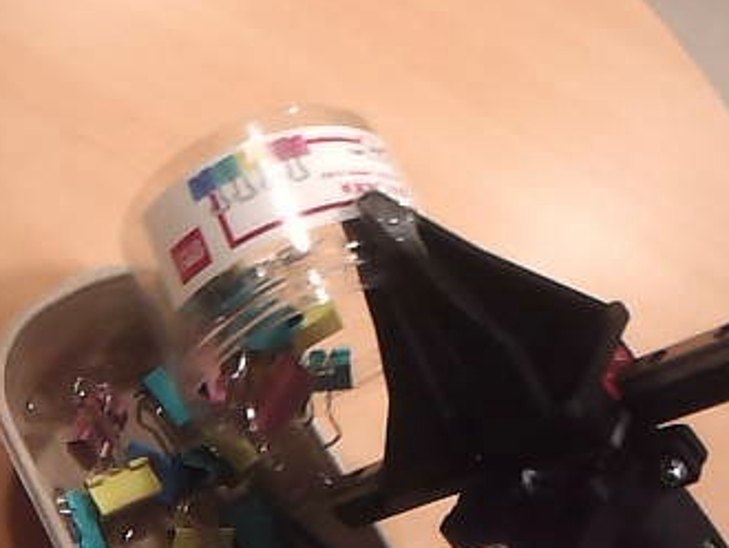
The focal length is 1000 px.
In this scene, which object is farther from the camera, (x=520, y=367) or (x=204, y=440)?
(x=204, y=440)

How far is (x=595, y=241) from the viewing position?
2.009 ft

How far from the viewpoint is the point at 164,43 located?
52.9cm

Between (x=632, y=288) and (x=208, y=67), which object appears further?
(x=632, y=288)

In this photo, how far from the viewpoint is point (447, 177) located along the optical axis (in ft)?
1.901

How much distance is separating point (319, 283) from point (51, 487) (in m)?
0.160

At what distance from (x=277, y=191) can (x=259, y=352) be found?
4.9 cm

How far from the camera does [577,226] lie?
0.612 m

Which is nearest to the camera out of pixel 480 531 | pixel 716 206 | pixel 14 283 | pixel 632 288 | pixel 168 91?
pixel 480 531

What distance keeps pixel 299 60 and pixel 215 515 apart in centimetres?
27.4

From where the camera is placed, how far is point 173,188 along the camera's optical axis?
1.004 feet

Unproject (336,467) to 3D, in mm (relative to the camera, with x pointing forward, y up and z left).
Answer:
(403, -76, 11)

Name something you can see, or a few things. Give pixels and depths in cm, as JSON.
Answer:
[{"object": "labelled jar", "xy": [261, 217], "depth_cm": 29.3}, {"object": "beige paper box", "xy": [12, 407], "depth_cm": 36.0}]

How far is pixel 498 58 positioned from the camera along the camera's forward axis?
0.657 m

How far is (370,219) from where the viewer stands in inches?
11.53

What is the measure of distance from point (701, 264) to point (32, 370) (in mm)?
433

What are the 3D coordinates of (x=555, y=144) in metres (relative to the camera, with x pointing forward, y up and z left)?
(0.640, 0.082, -0.120)

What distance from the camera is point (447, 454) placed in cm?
29.6
